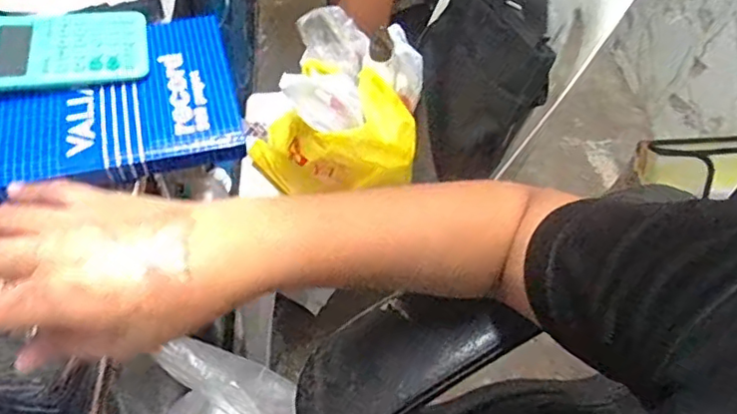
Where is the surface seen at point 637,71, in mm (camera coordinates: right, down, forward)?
(696, -352, 1546)

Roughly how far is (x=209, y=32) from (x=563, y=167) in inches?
42.70

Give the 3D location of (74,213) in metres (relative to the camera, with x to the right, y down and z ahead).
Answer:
(-0.146, 0.003, 0.299)

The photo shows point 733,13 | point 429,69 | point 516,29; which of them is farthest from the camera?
point 733,13

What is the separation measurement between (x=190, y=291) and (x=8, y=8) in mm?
500

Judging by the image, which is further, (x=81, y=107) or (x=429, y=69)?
(x=429, y=69)

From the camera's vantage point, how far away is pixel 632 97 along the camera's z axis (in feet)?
5.173

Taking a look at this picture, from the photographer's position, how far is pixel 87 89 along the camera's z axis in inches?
20.52

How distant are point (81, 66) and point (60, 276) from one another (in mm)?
314

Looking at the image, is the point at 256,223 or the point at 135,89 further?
the point at 135,89

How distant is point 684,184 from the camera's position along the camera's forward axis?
964 millimetres

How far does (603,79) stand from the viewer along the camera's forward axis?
1610mm

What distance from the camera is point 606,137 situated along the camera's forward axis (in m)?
1.492

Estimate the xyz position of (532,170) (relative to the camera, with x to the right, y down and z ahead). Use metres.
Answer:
(0.391, -0.090, 1.440)

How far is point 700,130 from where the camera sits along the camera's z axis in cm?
135.1

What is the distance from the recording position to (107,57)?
0.535 meters

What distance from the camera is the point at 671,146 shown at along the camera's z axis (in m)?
0.985

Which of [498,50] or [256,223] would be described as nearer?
[256,223]

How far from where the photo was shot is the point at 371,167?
0.748 meters

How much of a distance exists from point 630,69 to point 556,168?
1.242 ft

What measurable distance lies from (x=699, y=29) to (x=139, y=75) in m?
1.268

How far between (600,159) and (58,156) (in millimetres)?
1273

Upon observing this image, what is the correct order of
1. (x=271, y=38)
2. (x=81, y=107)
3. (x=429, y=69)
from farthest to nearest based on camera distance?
1. (x=271, y=38)
2. (x=429, y=69)
3. (x=81, y=107)
